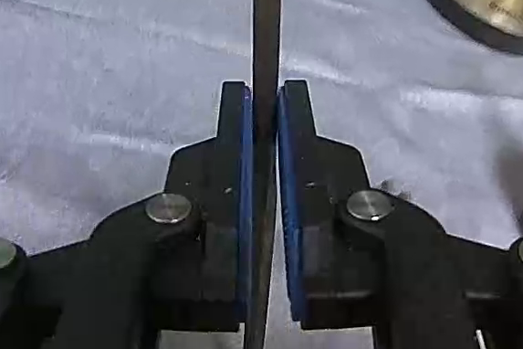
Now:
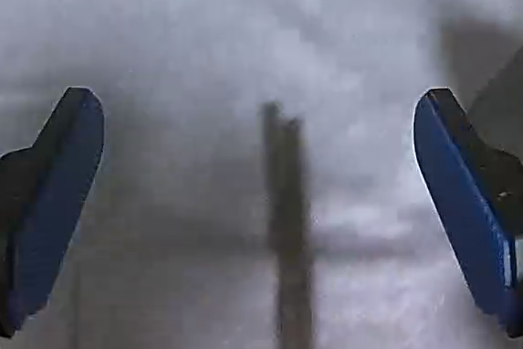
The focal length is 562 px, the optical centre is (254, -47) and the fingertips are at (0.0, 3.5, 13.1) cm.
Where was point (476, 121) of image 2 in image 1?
out of view
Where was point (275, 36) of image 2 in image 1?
[379, 141]
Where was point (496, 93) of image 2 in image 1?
out of view
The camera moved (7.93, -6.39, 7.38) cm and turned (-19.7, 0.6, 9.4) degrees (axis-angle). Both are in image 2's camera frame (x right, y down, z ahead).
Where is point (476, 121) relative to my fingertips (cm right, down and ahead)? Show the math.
Same point in image 1: out of view, so can't triangulate
Depth by eye ≈ 28.1 cm
Right of the camera ≈ 12.2 cm
Down from the camera ≈ 9.2 cm
From the fingertips = (right, down, depth) - fingertips = (12.2, 9.2, 28.1) - (0.0, 3.5, 13.1) = (12.2, 5.7, 15.0) cm
If I closed now, would that point be between the fingertips? no
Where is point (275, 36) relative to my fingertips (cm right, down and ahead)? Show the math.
Same point in image 1: (379, 141)
Lens distortion: too large to triangulate
Depth by eye ≈ 31.7 cm
Right of the camera = (x - centre x) × depth / focal length = (275 - 254) × 31.7 / 562 = 1.2 cm
Down from the camera = (y - centre y) × depth / focal length = (36 - (-47)) × 31.7 / 562 = 4.7 cm
From the fingertips = (right, down, depth) - fingertips = (1.2, 4.7, 31.7) - (0.0, 3.5, 13.1) = (1.2, 1.2, 18.6) cm
If I closed now, would that point be between the fingertips? no
